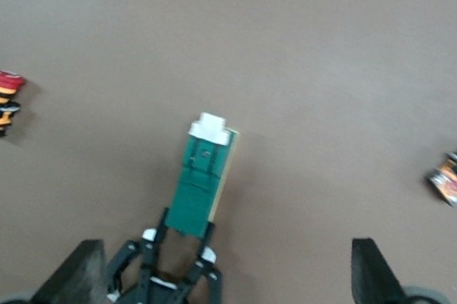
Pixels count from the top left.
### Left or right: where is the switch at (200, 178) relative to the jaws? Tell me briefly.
Easy: left.

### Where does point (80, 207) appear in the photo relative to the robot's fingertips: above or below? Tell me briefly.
Point (80, 207) appears above the robot's fingertips in the photo.

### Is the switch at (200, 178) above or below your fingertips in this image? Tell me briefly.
In the image, the switch at (200, 178) is above the fingertips.

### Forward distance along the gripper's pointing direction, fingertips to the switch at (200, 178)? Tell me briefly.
Looks like 11.2 inches.

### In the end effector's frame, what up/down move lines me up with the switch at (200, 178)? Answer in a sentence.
Move the gripper 2.3 inches down.

